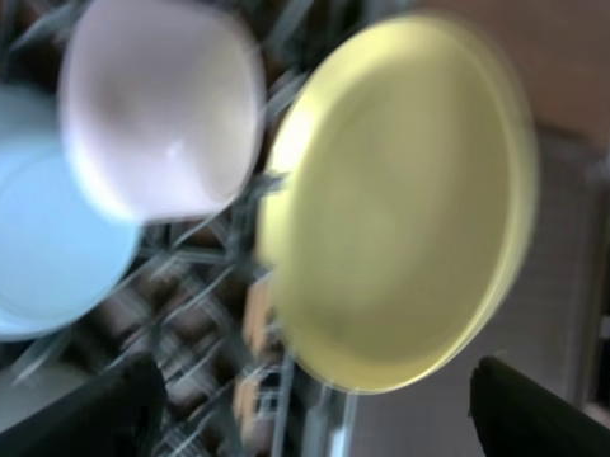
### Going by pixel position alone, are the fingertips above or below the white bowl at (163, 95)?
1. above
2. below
2

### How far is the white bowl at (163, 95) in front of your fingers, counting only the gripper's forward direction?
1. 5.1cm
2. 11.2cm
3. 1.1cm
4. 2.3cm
2

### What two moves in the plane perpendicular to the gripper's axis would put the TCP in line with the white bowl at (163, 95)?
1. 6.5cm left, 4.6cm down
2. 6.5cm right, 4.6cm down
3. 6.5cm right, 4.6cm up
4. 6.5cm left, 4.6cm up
4

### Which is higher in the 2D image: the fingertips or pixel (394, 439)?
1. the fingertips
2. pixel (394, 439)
1

